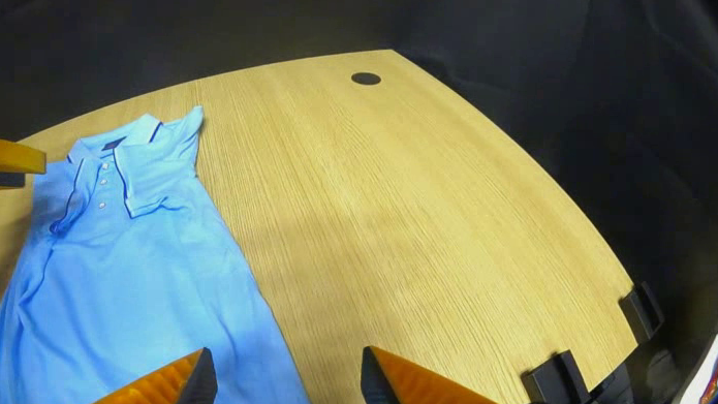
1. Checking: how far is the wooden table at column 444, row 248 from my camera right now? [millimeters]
roughly 326 millimeters
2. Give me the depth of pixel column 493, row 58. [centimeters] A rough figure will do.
roughly 63 centimeters
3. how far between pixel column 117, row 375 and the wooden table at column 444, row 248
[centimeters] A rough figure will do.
roughly 33 centimeters
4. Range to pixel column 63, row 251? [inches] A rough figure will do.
roughly 10 inches
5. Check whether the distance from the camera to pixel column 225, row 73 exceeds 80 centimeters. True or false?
false
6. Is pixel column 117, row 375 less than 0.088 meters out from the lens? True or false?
false
